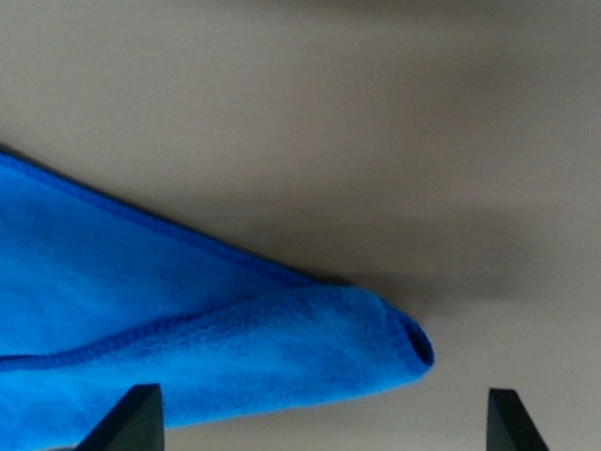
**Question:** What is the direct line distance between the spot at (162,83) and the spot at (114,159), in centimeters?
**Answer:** Measured point to point, the spot at (162,83) and the spot at (114,159) are 3.3 centimetres apart.

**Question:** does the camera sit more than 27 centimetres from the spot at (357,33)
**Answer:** No

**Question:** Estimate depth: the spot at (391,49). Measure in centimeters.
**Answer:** The scene depth at the spot at (391,49) is 15.0 centimetres.

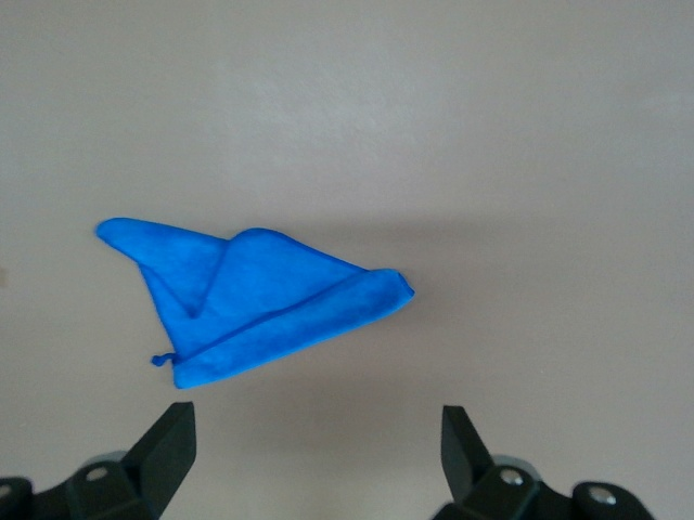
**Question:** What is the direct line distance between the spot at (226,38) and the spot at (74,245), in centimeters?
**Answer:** Measured point to point, the spot at (226,38) and the spot at (74,245) are 28.4 centimetres apart.

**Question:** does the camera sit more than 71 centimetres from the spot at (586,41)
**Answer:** No

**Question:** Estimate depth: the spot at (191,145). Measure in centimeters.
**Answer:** The scene depth at the spot at (191,145) is 45.0 centimetres.

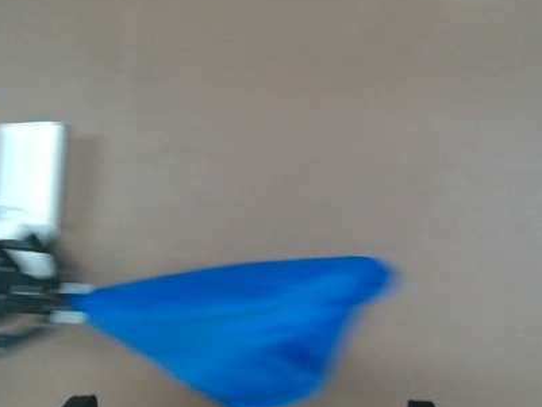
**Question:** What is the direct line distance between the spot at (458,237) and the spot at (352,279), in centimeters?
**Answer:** Measured point to point, the spot at (458,237) and the spot at (352,279) are 12.1 centimetres apart.

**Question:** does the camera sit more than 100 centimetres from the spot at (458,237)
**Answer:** No

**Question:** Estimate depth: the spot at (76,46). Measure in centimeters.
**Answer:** The scene depth at the spot at (76,46) is 75.9 centimetres.

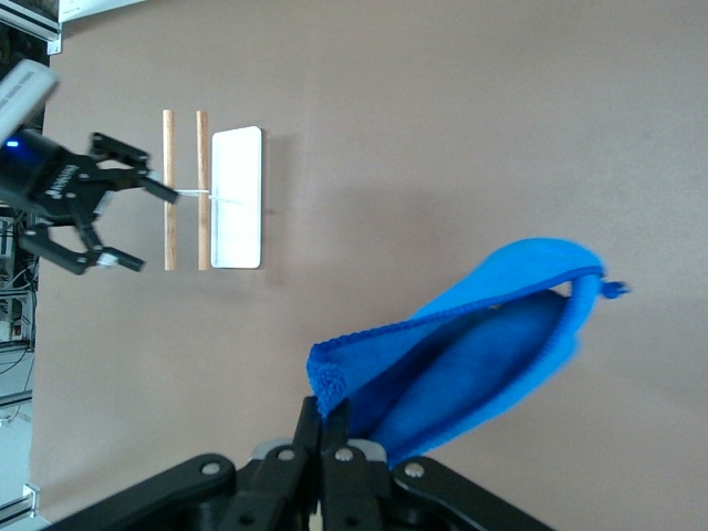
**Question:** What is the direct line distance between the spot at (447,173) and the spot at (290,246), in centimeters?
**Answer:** Measured point to point, the spot at (447,173) and the spot at (290,246) are 27.9 centimetres apart.

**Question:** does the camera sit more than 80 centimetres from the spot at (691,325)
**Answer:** No

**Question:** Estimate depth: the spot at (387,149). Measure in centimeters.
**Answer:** The scene depth at the spot at (387,149) is 62.6 centimetres.

